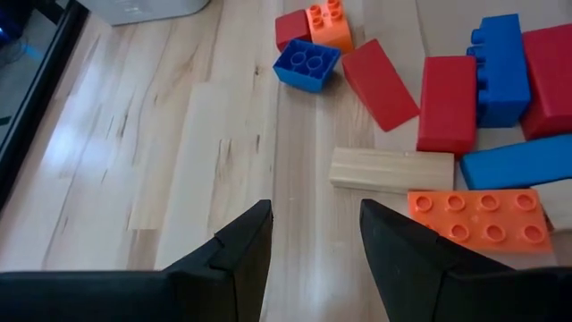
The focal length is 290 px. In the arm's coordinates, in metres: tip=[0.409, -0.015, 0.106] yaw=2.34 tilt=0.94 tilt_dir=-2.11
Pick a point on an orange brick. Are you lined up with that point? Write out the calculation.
Orange brick: pixel (331, 32)
Where the gripper would land if it went straight down: (352, 264)
Gap right in the picture ≈ 0.008 m (measured parallel to the ground, though from here the point appears left of the landing spot)
Gap up in the picture ≈ 0.178 m
Picture right, in the arm's axes = (cos(yaw), sin(yaw)) = (cos(2.34), sin(2.34)) = (-0.696, 0.718)
Picture up, in the arm's axes = (-sin(yaw), cos(yaw)) = (-0.718, -0.696)
Move = gap right × picture right + gap up × picture up = 0.008 × (-0.696, 0.718) + 0.178 × (-0.718, -0.696) = (-0.133, -0.118) m
Goal = tip + move = (0.409, -0.015) + (-0.133, -0.118) = (0.276, -0.133) m
Length of the move = √((-0.133)² + (-0.118)²) = 0.178 m
Lined up (within 0.02 m)? 0.178 ≥ 0.02, so no
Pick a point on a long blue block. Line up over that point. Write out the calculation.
Long blue block: pixel (503, 98)
Where the gripper would land if it went straight down: (352, 264)
Gap right in the picture ≈ 0.101 m
Gap up in the picture ≈ 0.077 m
Picture right, in the arm's axes = (cos(yaw), sin(yaw)) = (cos(2.34), sin(2.34)) = (-0.696, 0.718)
Picture up, in the arm's axes = (-sin(yaw), cos(yaw)) = (-0.718, -0.696)
Move = gap right × picture right + gap up × picture up = 0.101 × (-0.696, 0.718) + 0.077 × (-0.718, -0.696) = (-0.126, 0.019) m
Goal = tip + move = (0.409, -0.015) + (-0.126, 0.019) = (0.283, 0.004) m
Length of the move = √((-0.126)² + 0.019²) = 0.127 m
Lined up before the move (within 0.02 m)? 0.127 ≥ 0.02, so no
